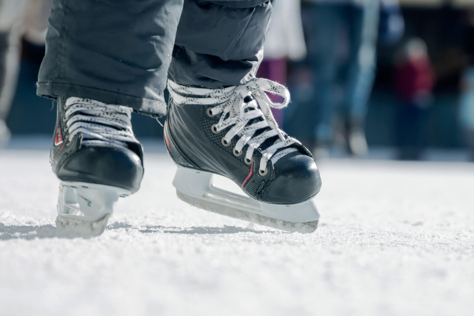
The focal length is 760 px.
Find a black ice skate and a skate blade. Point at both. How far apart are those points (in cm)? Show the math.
Black ice skate: at (241, 155), depth ~ 96.0 cm
Skate blade: at (243, 204), depth ~ 98.9 cm
Difference across the image ~ 6.4 cm
Depth difference = 98.9 - 96.0 = 2.9 cm
Distance = sqrt(difference across the image**2 + depth difference**2) = sqrt(6.4**2 + 2.9**2) = 7.0 cm
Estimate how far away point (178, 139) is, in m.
1.03
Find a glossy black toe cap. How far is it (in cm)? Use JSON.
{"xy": [104, 166], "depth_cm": 81.9}
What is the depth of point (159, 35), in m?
0.87
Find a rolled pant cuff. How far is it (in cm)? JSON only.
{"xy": [103, 97], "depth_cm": 85.5}
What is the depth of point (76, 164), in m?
0.83
